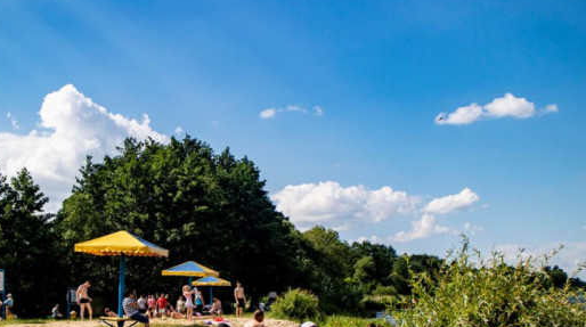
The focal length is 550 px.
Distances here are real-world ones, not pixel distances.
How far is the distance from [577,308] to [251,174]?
3999 cm

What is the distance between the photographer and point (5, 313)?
24736 millimetres

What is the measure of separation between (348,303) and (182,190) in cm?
1243

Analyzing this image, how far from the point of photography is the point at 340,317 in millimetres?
21393

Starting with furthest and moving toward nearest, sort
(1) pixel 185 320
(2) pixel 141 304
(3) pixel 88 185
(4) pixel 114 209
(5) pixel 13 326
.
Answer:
(3) pixel 88 185 → (4) pixel 114 209 → (2) pixel 141 304 → (1) pixel 185 320 → (5) pixel 13 326

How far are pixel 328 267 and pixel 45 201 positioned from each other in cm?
3749

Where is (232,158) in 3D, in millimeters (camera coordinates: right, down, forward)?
(-5478, -389, 49054)

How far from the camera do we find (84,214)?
37.7m

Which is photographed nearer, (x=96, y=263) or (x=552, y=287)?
(x=552, y=287)

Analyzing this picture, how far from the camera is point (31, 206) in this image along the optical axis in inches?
1551

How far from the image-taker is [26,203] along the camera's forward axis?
128ft

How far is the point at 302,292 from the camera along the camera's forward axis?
21.9 meters

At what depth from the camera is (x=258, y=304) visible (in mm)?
36739

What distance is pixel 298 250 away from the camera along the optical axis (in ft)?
188

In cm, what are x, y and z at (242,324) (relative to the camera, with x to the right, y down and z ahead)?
(-177, 557, 1890)

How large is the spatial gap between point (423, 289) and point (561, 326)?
160cm

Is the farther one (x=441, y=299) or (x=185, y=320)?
(x=185, y=320)

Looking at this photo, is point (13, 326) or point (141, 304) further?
point (141, 304)

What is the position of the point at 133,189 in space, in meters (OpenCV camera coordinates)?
(-10.08, 1.67, 34.40)

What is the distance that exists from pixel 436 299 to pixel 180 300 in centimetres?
2113

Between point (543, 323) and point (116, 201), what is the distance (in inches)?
1224

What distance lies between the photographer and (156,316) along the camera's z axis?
25317 mm

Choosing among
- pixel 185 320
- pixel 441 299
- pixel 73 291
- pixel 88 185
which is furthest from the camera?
pixel 88 185
